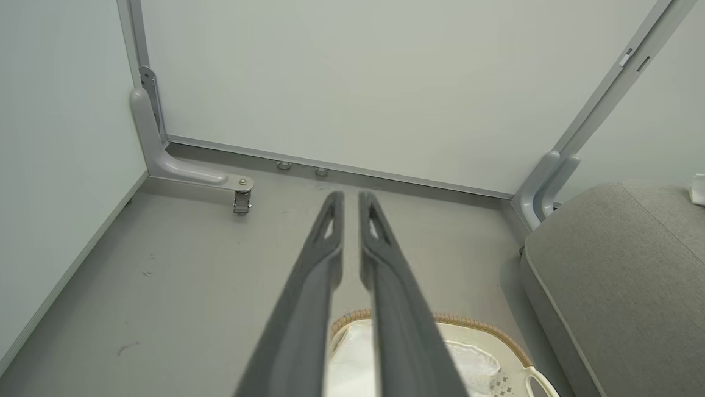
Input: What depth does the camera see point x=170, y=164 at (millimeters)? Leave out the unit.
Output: 627
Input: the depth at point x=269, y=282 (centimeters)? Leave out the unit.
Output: 59.8
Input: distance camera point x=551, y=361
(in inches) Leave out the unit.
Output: 23.8
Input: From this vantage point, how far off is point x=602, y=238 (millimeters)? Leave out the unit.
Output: 498
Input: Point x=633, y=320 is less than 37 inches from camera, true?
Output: yep
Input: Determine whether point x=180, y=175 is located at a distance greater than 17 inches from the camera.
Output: yep
